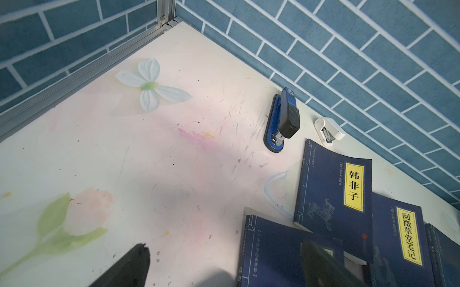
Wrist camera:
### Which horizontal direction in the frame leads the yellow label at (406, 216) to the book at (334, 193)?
left

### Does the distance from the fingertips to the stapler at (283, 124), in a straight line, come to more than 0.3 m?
no

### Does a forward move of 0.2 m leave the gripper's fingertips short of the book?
no

